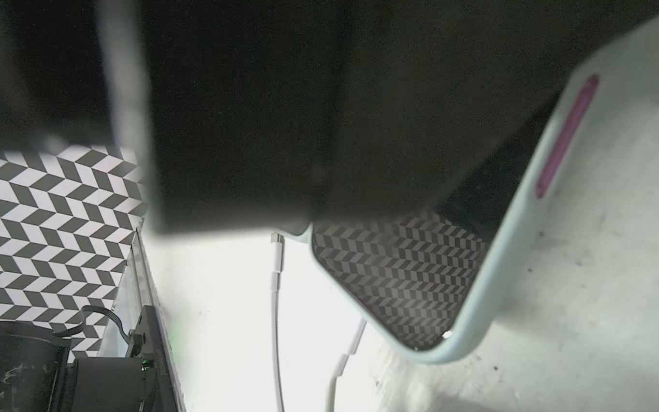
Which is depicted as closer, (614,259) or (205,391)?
(614,259)

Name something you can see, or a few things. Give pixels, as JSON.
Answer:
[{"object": "charging cable", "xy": [332, 394]}]

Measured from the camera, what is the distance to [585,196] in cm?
8.7

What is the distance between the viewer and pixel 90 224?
44.6cm

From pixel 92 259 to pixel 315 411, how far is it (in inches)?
19.25

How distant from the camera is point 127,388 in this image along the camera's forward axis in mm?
239

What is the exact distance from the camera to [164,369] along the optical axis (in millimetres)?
243

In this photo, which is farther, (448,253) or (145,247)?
(145,247)

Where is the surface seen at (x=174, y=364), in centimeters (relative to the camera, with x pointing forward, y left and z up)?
(24.3, 12.6, -12.1)

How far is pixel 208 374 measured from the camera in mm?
204

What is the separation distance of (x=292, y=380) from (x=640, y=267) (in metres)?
0.130

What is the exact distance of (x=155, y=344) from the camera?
266 mm

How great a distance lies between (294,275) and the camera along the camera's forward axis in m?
0.167

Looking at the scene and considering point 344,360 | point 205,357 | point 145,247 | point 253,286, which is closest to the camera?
point 344,360

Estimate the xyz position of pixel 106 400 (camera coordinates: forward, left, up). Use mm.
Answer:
(227, 176, -143)

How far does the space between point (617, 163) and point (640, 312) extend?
0.032m

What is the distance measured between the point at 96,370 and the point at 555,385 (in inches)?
11.76

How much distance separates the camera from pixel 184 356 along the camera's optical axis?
23.7cm
